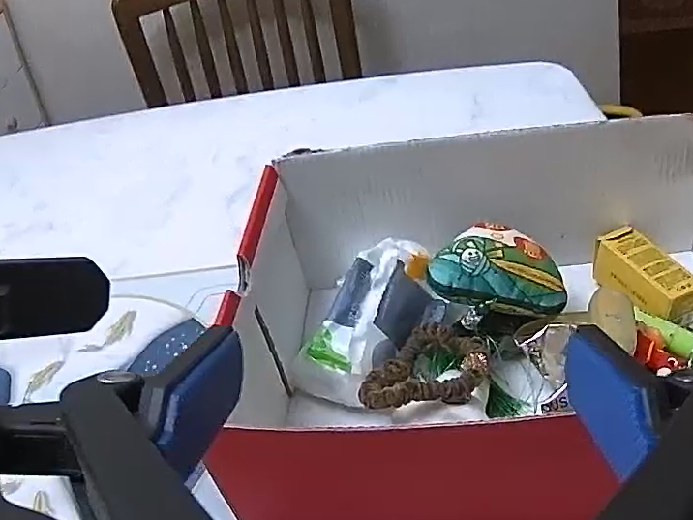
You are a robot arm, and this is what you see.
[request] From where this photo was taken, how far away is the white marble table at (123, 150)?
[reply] Approximately 29.1 in.
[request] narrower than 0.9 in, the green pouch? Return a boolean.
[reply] false
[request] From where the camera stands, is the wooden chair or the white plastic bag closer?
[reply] The white plastic bag.
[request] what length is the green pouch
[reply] I'd guess 3.0 in.
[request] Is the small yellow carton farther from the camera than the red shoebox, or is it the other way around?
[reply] That would be the small yellow carton.
